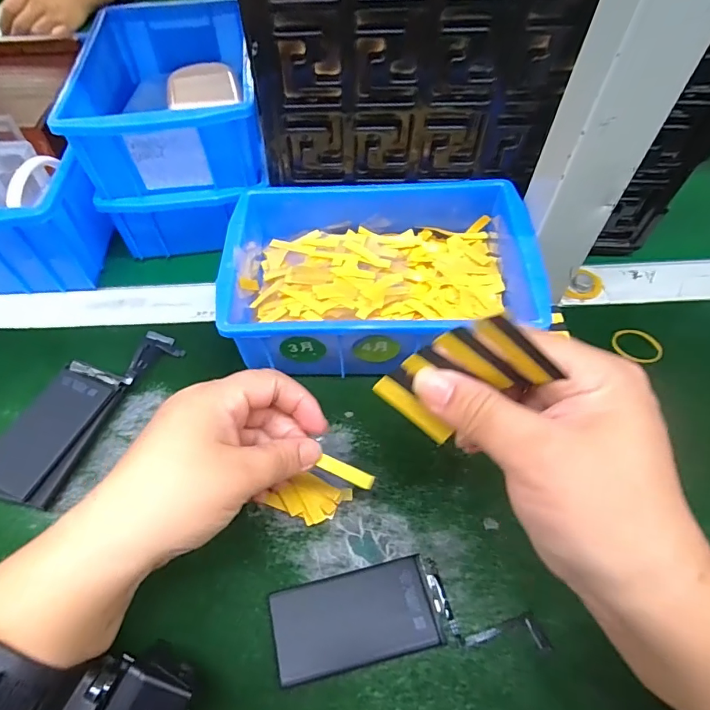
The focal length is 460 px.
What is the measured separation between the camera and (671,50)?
0.220 metres

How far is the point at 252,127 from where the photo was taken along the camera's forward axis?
0.314m

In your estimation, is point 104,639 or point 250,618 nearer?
point 104,639

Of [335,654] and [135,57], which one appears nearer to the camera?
[335,654]

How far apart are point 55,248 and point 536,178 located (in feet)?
1.139

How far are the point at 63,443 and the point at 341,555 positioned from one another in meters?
0.182

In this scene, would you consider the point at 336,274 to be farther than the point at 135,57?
No

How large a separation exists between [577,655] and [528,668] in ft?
0.083

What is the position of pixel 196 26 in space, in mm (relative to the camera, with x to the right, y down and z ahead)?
(-147, -301, 423)

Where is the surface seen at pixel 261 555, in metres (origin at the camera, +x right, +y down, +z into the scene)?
(-0.053, 0.113, 0.250)

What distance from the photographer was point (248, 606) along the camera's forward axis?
9.27 inches

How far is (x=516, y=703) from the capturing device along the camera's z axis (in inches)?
8.44

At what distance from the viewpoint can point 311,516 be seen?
258 mm

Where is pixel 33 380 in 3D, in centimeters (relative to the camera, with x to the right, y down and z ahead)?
(-23.3, 1.8, 31.9)

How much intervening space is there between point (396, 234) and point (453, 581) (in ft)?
0.813

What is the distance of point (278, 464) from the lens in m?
0.217

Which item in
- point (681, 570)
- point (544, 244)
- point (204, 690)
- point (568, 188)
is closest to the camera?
point (681, 570)

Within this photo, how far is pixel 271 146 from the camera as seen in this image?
0.320 meters

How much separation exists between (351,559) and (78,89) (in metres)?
0.369

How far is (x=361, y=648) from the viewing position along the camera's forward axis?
22.4cm

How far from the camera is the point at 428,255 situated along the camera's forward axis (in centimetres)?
34.5

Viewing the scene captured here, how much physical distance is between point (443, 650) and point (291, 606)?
0.260 feet

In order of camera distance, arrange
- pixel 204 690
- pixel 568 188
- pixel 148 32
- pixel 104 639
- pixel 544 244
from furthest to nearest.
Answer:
1. pixel 148 32
2. pixel 544 244
3. pixel 568 188
4. pixel 204 690
5. pixel 104 639
